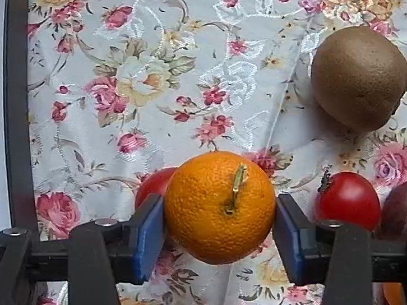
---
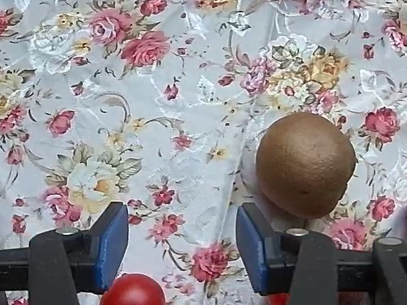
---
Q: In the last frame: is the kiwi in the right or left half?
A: Right
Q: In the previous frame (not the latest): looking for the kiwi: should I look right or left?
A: Right
